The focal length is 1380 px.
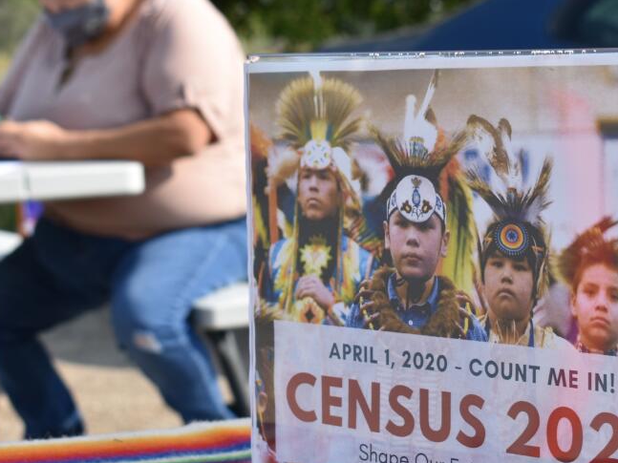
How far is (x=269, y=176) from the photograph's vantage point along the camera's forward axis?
106 cm

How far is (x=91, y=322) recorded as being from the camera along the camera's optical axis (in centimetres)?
638

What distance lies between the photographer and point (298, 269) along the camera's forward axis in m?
1.05

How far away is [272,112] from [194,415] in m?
2.11

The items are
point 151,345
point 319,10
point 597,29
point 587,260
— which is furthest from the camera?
point 319,10

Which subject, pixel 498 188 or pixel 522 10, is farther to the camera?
pixel 522 10

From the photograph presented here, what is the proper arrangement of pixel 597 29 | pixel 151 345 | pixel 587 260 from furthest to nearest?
pixel 597 29 > pixel 151 345 > pixel 587 260

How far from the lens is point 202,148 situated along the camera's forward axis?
3.25m

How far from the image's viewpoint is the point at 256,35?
10957 mm

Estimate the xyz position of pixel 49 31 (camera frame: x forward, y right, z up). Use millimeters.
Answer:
(3607, -675, 519)

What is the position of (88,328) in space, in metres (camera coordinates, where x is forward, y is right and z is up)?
(6.19, -0.99, -0.44)

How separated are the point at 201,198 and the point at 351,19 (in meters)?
7.30

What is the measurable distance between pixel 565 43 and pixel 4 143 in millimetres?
2214

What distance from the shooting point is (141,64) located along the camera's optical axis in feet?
10.8

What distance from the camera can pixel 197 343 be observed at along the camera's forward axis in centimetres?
312

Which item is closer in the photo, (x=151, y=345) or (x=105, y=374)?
(x=151, y=345)

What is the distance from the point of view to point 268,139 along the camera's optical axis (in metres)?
1.06

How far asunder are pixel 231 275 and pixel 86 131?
496 millimetres

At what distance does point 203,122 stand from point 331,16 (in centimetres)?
697

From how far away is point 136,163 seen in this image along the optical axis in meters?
3.16

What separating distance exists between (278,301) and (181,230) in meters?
2.18

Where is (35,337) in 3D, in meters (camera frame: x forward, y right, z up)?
(3.51, -0.69, -0.27)

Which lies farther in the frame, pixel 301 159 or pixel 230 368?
pixel 230 368
